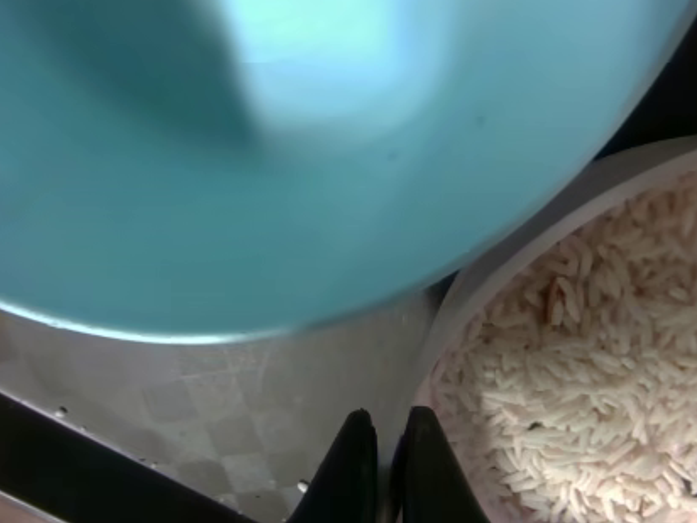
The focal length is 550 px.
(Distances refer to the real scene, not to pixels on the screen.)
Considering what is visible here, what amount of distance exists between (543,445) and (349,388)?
0.150 feet

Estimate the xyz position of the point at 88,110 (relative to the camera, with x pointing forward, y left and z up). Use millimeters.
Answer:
(99, 45, 26)

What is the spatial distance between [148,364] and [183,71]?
6.9cm

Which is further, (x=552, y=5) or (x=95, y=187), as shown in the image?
(x=95, y=187)

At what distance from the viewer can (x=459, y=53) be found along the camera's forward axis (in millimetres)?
88

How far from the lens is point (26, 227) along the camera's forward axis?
0.081 m

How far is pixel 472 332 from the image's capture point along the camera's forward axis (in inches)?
4.44

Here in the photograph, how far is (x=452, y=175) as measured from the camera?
0.234 ft

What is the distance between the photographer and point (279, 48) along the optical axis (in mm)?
97

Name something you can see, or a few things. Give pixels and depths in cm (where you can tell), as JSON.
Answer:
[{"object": "light blue bowl", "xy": [269, 126], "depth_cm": 10.1}, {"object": "white bowl", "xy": [525, 259]}]

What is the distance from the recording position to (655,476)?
0.120 meters

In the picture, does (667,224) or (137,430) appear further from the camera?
(137,430)

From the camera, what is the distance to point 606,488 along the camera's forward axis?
0.122m

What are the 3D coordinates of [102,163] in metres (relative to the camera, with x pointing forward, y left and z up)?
(0.095, 0.041, 0.017)

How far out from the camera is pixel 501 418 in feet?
0.393

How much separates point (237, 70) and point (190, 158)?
0.059 feet

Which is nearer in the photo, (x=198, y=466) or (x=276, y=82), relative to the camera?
(x=276, y=82)

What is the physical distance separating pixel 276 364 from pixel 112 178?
5.6cm
